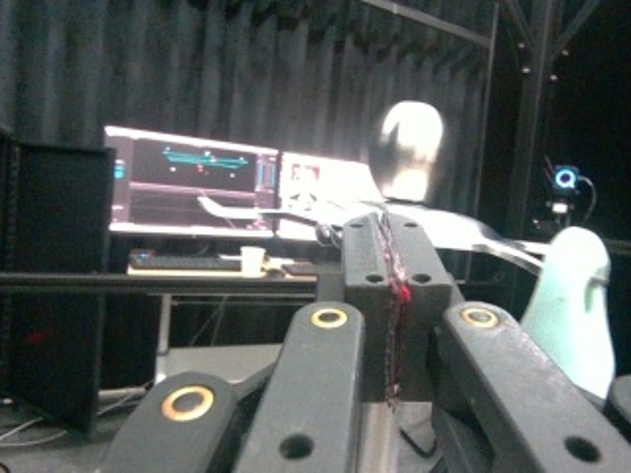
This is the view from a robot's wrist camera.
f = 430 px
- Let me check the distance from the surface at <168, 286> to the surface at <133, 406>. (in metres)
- Roughly 1.081 m.
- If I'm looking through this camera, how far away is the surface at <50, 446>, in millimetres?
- It's about 1611 mm away.
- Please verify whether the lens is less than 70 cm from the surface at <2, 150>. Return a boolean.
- false
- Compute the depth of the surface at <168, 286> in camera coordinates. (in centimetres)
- 106.5 cm from the camera.
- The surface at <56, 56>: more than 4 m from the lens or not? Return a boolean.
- false
